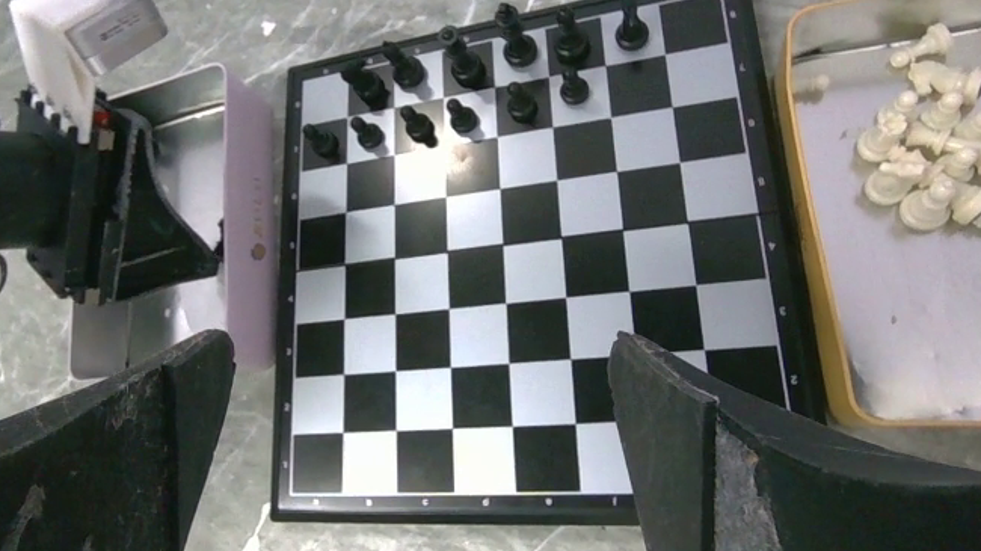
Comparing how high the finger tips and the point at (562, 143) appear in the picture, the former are lower.
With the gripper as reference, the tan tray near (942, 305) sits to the right.
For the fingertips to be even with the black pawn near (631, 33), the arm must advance 24.2 cm.
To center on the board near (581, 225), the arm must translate right.
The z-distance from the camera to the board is 34.4 cm.
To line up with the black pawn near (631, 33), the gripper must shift right.
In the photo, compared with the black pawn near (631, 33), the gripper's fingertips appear lower.
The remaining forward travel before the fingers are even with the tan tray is 9.6 cm.
